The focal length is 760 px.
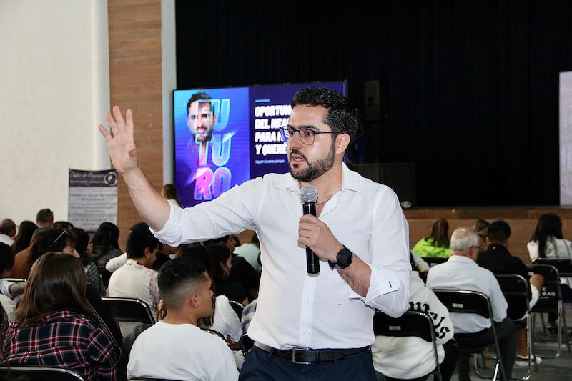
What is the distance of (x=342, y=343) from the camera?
2207 mm

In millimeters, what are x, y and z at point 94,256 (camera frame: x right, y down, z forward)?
(-1601, 549, 6316)

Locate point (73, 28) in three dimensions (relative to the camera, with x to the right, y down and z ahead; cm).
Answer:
(-304, -232, 1082)

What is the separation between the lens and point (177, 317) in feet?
9.43

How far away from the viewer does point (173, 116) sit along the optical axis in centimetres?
1079

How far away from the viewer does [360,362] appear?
2.24m

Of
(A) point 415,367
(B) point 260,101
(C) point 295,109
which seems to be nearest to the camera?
(C) point 295,109

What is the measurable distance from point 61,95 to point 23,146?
0.98 metres

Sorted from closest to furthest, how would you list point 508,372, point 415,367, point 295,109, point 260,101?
point 295,109 < point 415,367 < point 508,372 < point 260,101

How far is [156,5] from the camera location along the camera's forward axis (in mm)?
10688

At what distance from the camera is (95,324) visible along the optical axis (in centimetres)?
298

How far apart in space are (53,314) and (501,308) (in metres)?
3.01

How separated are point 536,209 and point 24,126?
24.4 feet

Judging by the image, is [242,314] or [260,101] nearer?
[242,314]

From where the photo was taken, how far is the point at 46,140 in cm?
1098

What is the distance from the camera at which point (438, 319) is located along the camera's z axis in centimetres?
403

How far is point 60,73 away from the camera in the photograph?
35.7 ft

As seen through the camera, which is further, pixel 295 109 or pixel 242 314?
pixel 242 314

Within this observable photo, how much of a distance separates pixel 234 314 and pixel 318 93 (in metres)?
1.76

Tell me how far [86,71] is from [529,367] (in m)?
7.62

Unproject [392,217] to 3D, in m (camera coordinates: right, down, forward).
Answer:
(0.32, 0.08, 2.23)

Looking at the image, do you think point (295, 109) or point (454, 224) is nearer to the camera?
point (295, 109)

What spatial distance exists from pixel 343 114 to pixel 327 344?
696mm
